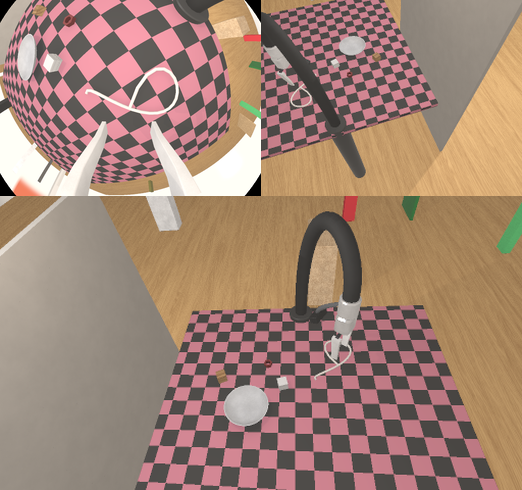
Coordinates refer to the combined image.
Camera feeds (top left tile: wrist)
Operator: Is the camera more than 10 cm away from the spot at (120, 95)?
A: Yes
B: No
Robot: A: Yes
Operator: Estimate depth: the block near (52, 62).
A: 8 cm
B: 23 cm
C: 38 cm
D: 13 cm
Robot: D: 13 cm
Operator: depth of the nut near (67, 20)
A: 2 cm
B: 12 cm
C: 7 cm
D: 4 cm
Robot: B: 12 cm
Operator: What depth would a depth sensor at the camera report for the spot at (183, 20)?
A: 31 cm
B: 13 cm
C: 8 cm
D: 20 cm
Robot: B: 13 cm
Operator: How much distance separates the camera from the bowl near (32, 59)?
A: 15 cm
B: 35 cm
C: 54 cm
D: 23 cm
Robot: A: 15 cm
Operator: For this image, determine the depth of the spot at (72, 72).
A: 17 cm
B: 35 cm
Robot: A: 17 cm
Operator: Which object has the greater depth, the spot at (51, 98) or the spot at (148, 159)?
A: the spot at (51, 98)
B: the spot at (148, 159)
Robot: B: the spot at (148, 159)
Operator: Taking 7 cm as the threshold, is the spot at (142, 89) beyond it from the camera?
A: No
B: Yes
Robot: B: Yes
